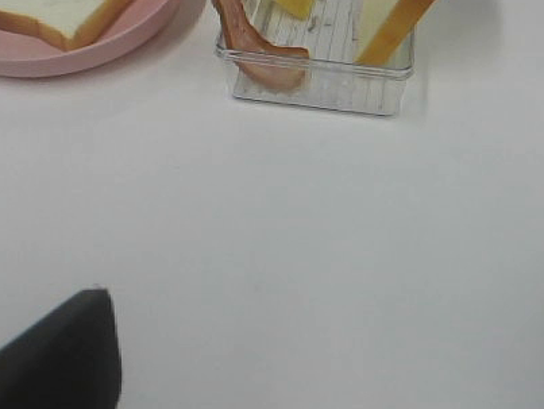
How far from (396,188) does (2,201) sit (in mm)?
245

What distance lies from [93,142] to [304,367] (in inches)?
8.23

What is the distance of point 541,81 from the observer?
1.582 feet

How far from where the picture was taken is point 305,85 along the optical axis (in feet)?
1.502

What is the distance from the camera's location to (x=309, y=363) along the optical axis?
0.367 metres

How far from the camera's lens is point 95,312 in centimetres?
11.2

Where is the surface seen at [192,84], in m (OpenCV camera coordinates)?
(-0.058, -0.087, 0.489)

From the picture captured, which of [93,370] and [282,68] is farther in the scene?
[282,68]

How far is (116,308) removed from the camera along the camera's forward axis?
39.1cm

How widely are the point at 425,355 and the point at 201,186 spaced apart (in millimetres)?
173

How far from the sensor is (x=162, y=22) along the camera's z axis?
0.506 metres

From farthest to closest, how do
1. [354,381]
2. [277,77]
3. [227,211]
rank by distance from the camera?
[277,77] > [227,211] > [354,381]

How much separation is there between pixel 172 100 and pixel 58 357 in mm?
395

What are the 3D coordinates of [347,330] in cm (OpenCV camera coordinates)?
(4.2, 6.9, 37.7)

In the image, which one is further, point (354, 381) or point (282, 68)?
point (282, 68)

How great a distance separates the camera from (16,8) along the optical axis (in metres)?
0.500

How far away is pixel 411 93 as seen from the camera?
0.479 meters

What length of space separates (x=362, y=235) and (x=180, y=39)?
22.0 cm

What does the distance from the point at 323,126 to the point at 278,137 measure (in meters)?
0.032

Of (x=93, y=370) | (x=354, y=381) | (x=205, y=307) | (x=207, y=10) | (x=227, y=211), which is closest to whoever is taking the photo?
(x=93, y=370)

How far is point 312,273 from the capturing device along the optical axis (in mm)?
398

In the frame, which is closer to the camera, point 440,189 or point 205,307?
point 205,307

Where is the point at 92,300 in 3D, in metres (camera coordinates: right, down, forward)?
(-0.029, 0.015, 0.115)
